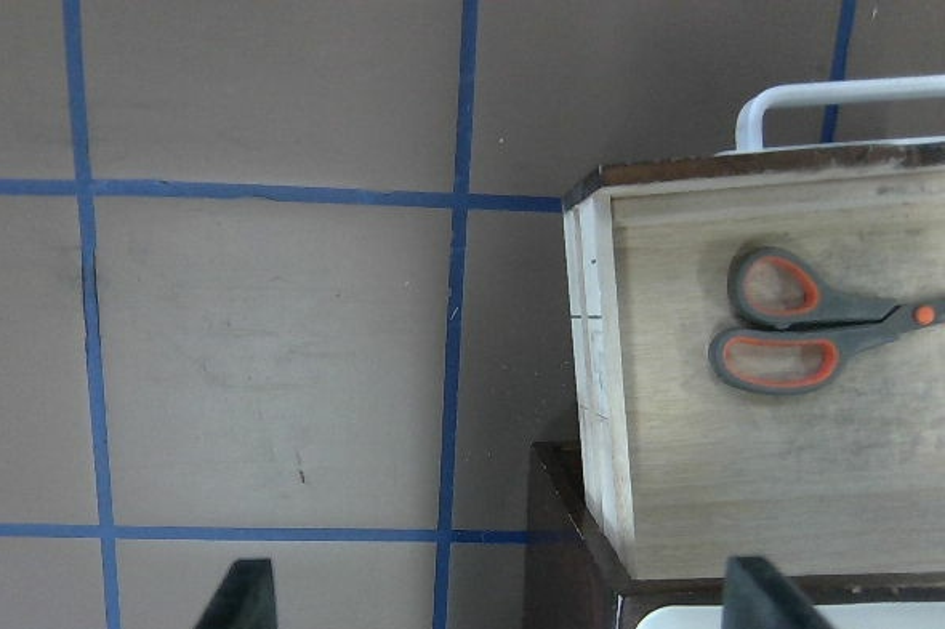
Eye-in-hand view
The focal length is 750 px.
- fingertips to the scissors: 12.5 inches.
